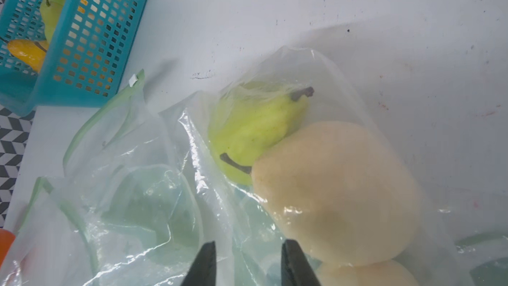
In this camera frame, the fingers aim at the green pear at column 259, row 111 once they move up.
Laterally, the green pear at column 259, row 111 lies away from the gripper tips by 1.4 centimetres right.
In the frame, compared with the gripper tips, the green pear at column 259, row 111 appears higher.
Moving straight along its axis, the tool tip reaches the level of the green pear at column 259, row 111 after 8.3 centimetres.
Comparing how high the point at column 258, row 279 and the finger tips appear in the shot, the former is lower.
